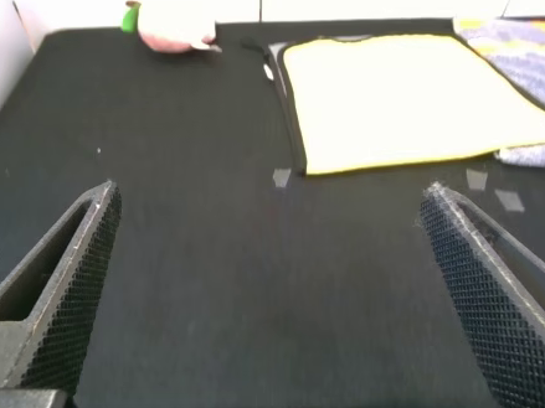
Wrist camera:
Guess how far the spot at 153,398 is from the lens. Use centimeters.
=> ~27.5 cm
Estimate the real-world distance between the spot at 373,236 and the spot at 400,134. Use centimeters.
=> ~14.6 cm
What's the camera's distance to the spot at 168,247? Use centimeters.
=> ~36.4 cm
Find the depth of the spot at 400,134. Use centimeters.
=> ~46.9 cm
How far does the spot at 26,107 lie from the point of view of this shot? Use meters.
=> ~0.507 m
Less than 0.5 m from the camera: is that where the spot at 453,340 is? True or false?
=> true
